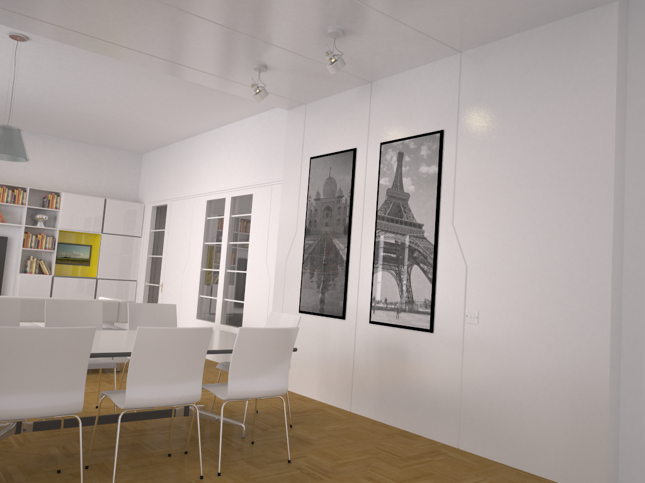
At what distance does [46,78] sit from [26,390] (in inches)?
206

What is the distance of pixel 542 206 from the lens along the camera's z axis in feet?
13.5

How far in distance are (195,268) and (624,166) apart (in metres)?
6.46

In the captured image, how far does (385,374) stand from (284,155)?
3023 millimetres

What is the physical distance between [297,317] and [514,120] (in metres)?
2.43

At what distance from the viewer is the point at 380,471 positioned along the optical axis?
3766mm

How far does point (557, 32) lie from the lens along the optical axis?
13.7 ft

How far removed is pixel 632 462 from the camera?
3613 mm

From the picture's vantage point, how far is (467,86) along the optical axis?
4789mm

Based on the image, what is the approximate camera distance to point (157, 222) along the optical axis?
10.6 meters

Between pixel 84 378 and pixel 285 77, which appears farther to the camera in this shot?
pixel 285 77

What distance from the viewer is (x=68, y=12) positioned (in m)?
4.63

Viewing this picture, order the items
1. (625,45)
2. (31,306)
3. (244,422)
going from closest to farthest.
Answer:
(625,45) < (244,422) < (31,306)

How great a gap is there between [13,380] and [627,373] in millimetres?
3680

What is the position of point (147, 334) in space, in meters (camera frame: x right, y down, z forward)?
(-1.00, 0.60, 3.17)

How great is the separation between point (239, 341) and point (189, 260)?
5622 mm

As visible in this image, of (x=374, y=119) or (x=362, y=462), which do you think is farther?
(x=374, y=119)

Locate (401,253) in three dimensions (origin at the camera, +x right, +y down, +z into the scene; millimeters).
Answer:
(727, 215, 5139)

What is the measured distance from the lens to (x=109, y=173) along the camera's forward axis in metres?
10.7

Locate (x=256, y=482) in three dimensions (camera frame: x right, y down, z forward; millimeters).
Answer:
(-407, 1548, 3423)

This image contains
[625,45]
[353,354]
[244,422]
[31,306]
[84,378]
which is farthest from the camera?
[31,306]

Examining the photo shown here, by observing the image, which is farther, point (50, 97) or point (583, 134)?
point (50, 97)

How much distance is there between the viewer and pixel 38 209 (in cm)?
969
